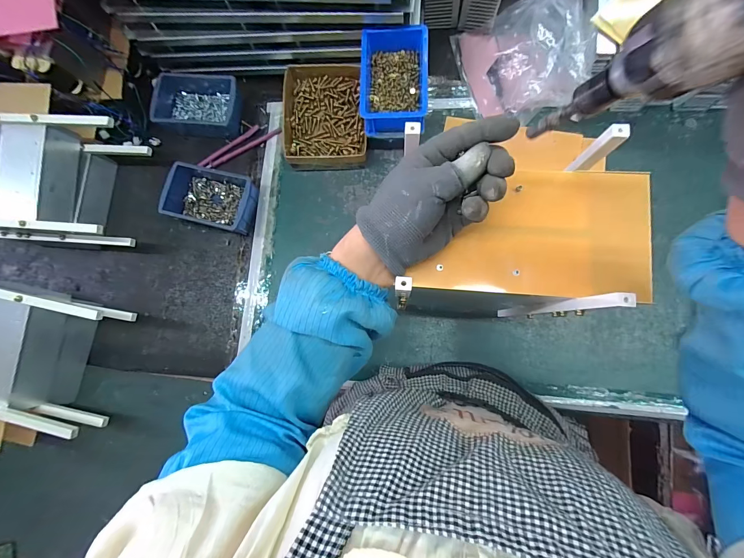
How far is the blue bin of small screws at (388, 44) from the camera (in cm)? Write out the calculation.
Endpoints: (393, 28), (393, 137)
True span ≈ 16.8 cm
Apparent span = 137 - 28 = 109 px
Focal length ≈ 330 px
Distance = focal length · true span / apparent span = 330 · 16.8 / 109 = 50.9 cm
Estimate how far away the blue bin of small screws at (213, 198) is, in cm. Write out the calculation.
Endpoints: (163, 186), (257, 208)
True span ≈ 16.6 cm
Apparent span = √((257 - 163)² + (208 - 186)²) = 97 px
Distance = focal length · true span / apparent span = 330 · 16.6 / 97 = 56.5 cm
